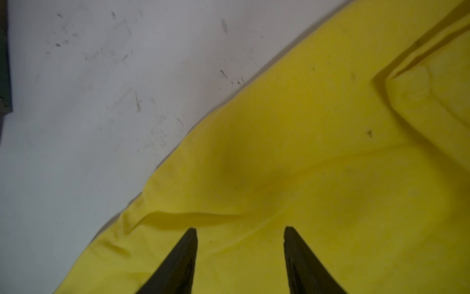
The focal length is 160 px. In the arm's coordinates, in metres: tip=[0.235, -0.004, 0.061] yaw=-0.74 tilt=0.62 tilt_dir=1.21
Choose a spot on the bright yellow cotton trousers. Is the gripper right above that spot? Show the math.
Bright yellow cotton trousers: at (333, 152)
Where the gripper would land: (253, 212)
Gap right in the picture: about 0.064 m
Gap up in the picture: about 0.049 m
Picture right, in the arm's axes = (cos(yaw), sin(yaw)) = (cos(-0.74), sin(-0.74)) = (0.738, -0.674)
Picture up, in the arm's axes = (-sin(yaw), cos(yaw)) = (0.674, 0.738)
Move = gap right * picture right + gap up * picture up = 0.064 * (0.738, -0.674) + 0.049 * (0.674, 0.738) = (0.080, -0.007) m
Goal = tip + move = (0.235, -0.004) + (0.080, -0.007) = (0.315, -0.011) m
Distance to move = sqrt(0.080^2 + (-0.007)^2) = 0.080 m
Lined up (within 0.02 m)? 0.080 >= 0.02, so no
